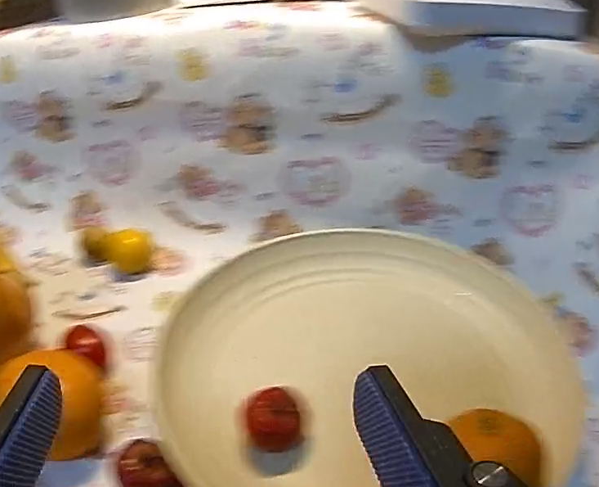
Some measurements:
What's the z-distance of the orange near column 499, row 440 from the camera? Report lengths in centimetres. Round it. Along the camera's viewing axis, the orange near column 499, row 440 is 15 cm out.
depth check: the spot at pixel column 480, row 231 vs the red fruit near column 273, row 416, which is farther In this photo, of the spot at pixel column 480, row 231 and the red fruit near column 273, row 416, the more distant one is the spot at pixel column 480, row 231.
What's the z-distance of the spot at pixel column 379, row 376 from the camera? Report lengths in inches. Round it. The spot at pixel column 379, row 376 lies at roughly 4 in from the camera.
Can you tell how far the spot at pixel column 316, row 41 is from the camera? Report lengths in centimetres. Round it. Looking through the camera, the spot at pixel column 316, row 41 is about 25 cm away.
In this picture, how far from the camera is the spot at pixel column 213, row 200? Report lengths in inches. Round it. The depth of the spot at pixel column 213, row 200 is 12 in.
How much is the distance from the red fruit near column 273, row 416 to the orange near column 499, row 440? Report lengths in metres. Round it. Measured in 3D, the distance from the red fruit near column 273, row 416 to the orange near column 499, row 440 is 0.08 m.
